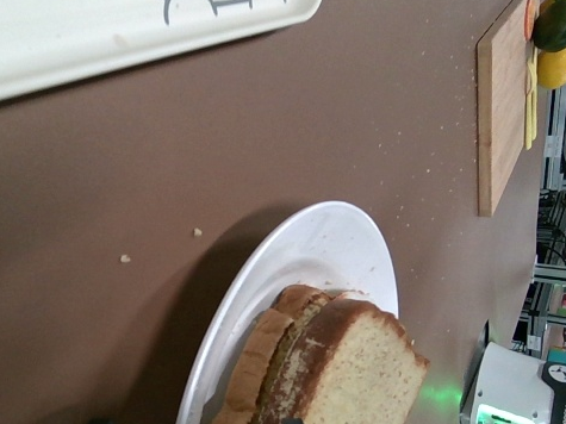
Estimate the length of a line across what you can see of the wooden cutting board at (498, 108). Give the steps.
Actual size ≈ 29.3 cm
Edges: (487, 216), (510, 3)
Size in pixels = √((510 − 487)² + (216 − 3)²) = 214 px
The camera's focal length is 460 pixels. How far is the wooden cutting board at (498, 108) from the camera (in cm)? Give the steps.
Distance = focal length × actual size / size in pixels = 460 × 29.3 / 214 = 63.0 cm
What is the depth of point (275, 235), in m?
0.194
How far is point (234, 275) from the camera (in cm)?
23.2
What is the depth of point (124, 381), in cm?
18.5
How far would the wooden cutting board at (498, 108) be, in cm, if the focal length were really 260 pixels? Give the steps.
Distance = focal length × actual size / size in pixels = 260 × 29.3 / 214 = 35.6 cm
